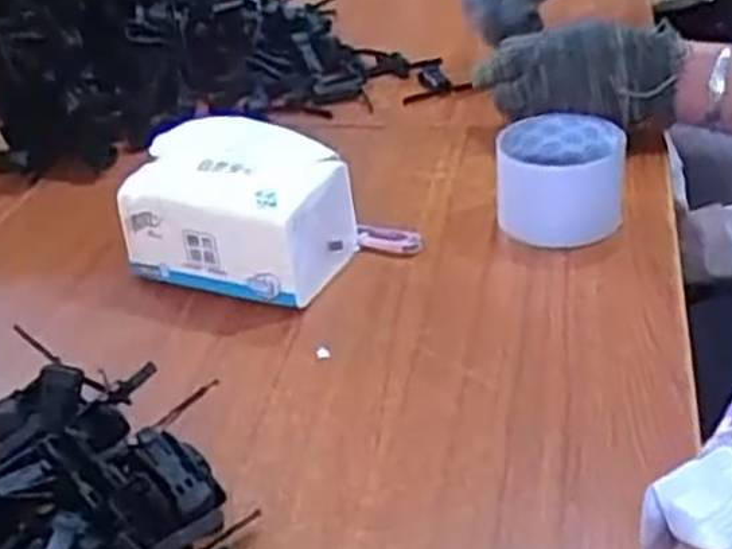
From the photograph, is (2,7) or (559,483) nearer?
(559,483)

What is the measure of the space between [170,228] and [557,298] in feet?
0.812

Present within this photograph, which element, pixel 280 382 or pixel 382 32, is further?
pixel 382 32

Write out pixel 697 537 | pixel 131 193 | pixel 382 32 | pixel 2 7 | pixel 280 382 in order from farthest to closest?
pixel 382 32, pixel 2 7, pixel 131 193, pixel 280 382, pixel 697 537

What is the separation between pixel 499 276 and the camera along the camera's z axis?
0.626 metres

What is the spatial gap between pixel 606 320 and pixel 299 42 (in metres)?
0.493

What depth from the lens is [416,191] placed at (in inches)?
29.05

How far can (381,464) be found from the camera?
49.1 centimetres

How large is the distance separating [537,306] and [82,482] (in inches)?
11.67

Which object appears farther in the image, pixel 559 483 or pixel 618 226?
pixel 618 226

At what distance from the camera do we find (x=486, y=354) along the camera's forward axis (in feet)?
1.844

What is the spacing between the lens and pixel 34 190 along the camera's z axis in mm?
780

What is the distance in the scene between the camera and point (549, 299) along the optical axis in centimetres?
59.9

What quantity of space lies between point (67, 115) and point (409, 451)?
1.508 ft

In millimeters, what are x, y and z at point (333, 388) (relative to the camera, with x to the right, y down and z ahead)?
(-19, 64, 545)

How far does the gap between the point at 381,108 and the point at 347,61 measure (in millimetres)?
115

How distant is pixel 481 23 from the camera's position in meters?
0.835

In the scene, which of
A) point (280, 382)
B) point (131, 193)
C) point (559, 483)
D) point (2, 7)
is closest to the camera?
point (559, 483)

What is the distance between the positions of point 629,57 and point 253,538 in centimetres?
47.0

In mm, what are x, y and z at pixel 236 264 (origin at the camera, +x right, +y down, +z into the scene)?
(-81, -6, 601)

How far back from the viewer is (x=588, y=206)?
638mm

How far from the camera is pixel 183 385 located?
56.4 centimetres

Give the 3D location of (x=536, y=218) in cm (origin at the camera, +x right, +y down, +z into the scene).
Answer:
(11.3, -3.7, 64.5)
